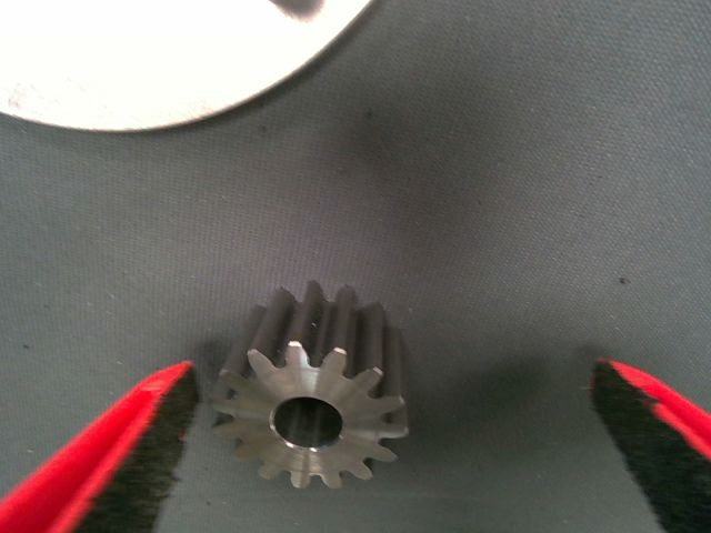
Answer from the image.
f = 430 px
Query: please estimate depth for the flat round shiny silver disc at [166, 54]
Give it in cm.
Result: Approx. 7.5 centimetres
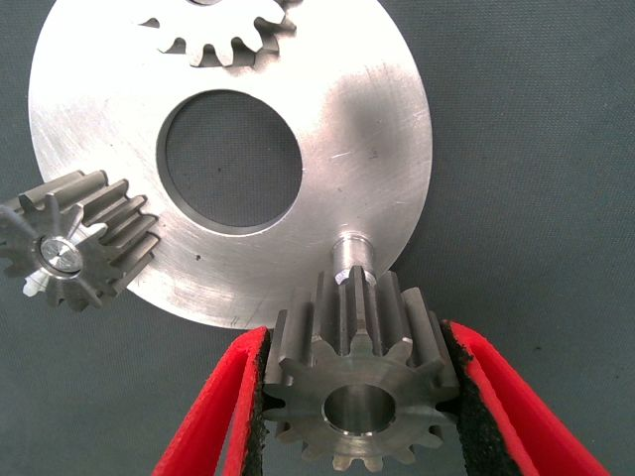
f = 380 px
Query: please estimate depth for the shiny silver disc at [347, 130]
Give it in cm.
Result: Approx. 12.3 centimetres
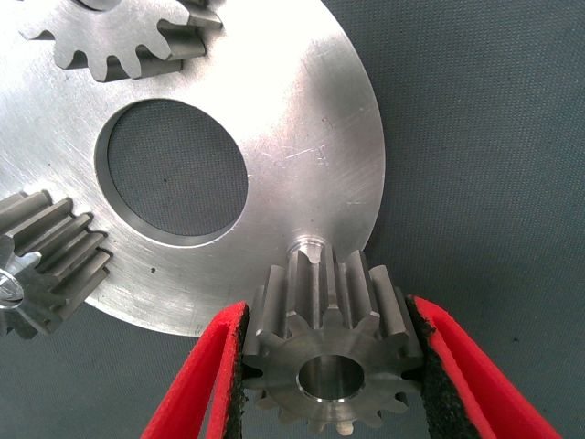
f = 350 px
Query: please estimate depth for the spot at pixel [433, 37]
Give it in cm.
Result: Approx. 9.8 centimetres
